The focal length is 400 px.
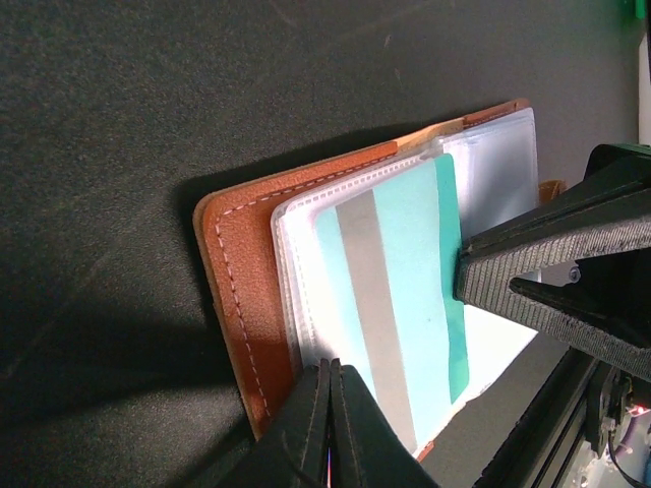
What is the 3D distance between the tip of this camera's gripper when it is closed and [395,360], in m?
0.025

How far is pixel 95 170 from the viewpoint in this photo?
0.064m

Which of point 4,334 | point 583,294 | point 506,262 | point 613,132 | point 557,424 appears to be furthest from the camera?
point 613,132

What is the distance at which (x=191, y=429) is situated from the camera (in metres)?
0.079

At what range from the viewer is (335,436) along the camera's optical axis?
0.066 m

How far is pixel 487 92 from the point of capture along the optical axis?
15.3 centimetres

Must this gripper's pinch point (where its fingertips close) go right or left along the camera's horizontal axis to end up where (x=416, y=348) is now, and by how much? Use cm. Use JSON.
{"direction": "right", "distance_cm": 2.6}

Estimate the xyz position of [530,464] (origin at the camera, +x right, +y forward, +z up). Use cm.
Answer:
(12.0, 23.2, -12.7)

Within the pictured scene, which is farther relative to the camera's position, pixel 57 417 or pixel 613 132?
pixel 613 132

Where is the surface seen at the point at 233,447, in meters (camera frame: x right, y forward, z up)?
(-0.020, 0.087, -0.044)

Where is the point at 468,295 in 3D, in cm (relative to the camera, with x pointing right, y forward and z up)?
(4.4, 12.4, -1.5)

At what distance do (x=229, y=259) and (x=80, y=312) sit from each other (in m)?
0.026

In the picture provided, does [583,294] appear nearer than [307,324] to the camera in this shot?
No

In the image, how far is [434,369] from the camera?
0.418ft

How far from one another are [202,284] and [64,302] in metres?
0.024

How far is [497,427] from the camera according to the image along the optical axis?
0.628 ft

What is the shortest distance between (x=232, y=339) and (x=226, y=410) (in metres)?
0.017

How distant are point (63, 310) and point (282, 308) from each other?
4.1 cm

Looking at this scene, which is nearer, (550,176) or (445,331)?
(445,331)

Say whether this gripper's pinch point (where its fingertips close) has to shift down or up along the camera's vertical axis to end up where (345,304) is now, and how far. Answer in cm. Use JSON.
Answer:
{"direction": "up", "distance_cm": 2.0}

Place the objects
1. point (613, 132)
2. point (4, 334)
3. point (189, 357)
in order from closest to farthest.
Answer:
point (4, 334), point (189, 357), point (613, 132)

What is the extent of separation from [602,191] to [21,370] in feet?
0.506

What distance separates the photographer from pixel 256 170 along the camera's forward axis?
85 mm

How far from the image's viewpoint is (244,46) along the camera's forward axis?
0.080 meters

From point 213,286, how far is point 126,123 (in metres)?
0.032

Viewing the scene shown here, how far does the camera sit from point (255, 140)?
3.30 inches

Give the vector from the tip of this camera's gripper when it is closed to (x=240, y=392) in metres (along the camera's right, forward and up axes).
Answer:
(-0.019, -0.009, 0.001)
